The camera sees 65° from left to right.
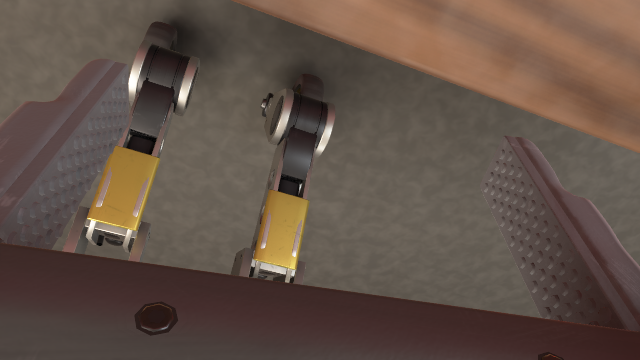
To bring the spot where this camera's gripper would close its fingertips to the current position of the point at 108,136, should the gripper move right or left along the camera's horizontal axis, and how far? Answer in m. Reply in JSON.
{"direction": "left", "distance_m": 0.055}

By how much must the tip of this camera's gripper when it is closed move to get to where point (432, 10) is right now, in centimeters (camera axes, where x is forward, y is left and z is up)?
(26.6, -9.4, 12.5)

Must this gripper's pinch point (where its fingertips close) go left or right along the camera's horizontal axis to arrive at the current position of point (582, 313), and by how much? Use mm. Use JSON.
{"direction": "right", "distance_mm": 56}

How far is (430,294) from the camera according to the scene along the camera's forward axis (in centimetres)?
188.5

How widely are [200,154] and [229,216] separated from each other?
252mm

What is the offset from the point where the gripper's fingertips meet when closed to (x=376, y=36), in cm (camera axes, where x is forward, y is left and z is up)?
(27.9, -4.9, 10.8)

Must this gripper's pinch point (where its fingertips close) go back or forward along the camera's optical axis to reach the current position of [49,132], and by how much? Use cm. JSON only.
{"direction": "back", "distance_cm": 4.8}

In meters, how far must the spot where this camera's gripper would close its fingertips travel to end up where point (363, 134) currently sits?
1.287

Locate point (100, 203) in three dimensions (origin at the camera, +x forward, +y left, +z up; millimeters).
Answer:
(699, 305, -33)

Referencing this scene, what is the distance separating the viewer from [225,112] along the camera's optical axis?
137.2cm

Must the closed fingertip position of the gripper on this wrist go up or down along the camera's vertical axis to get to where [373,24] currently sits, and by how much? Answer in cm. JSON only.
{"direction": "up", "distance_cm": 11.6}

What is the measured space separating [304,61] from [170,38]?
34.0 cm

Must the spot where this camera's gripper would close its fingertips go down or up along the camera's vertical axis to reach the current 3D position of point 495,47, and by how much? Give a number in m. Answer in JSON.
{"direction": "up", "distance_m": 0.101}

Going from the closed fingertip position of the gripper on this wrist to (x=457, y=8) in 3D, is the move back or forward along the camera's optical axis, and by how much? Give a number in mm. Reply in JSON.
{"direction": "forward", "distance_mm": 265}

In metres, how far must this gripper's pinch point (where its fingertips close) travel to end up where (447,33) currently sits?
0.319

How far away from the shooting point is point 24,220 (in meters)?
0.088

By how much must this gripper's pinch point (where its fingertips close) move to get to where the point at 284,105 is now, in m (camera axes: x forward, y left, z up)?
(0.670, 0.058, 0.107)

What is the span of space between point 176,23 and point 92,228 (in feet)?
2.250

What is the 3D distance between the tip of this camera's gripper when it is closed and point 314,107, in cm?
69.9

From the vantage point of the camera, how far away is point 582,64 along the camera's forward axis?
17.78 inches
